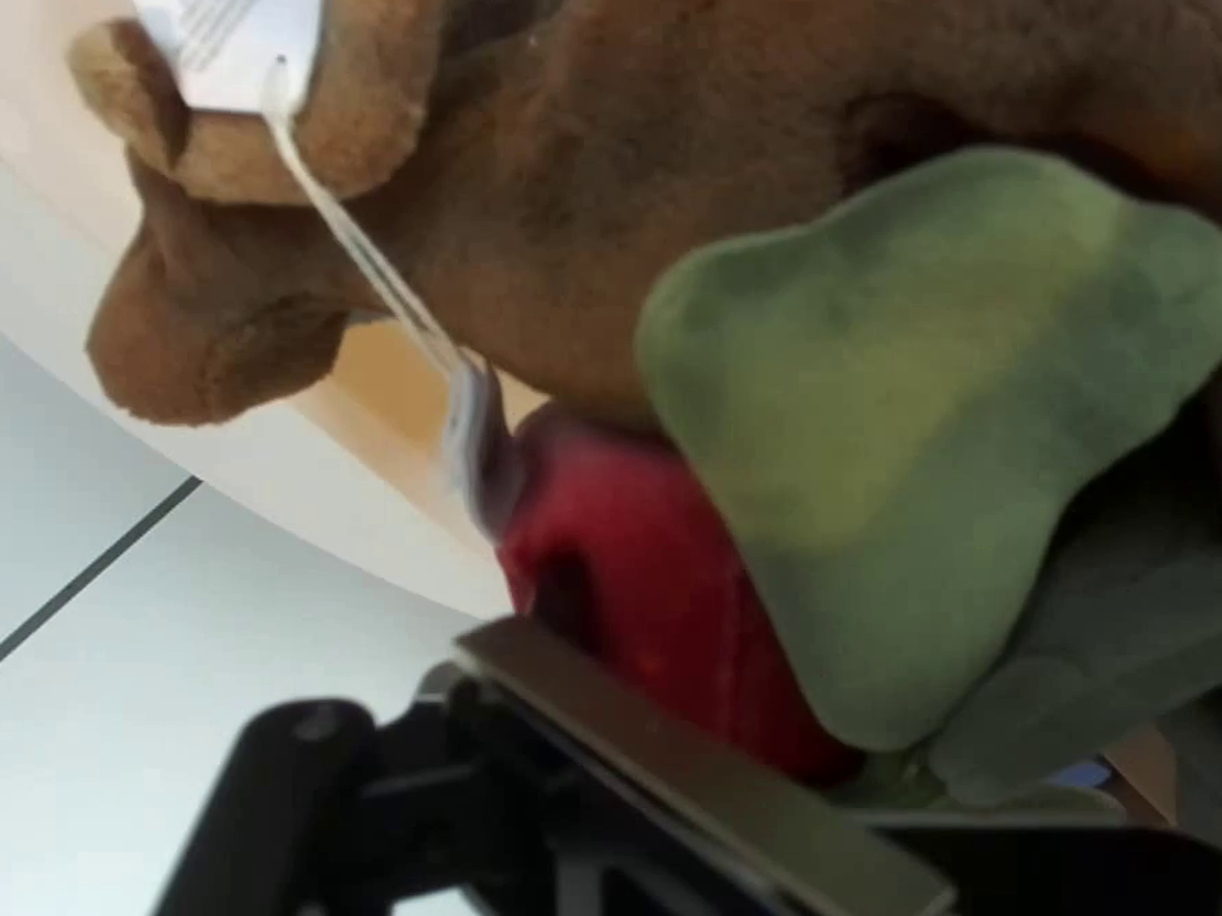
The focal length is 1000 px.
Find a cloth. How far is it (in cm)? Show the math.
Location: (914, 356)
Edges: (751, 570), (1065, 162)
Apparent span = √((1065 − 751)² + (570 − 162)²) = 515 px
True span ≈ 5.4 cm
Depth = focal length × true span ÷ apparent span = 1000 × 5.4 ÷ 515 = 10.5 cm
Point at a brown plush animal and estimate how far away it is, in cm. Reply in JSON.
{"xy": [542, 156], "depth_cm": 12.3}
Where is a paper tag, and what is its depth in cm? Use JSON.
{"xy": [227, 8], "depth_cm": 11.9}
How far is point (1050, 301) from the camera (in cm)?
10.0
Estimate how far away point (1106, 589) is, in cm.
11.3
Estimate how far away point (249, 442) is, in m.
0.510
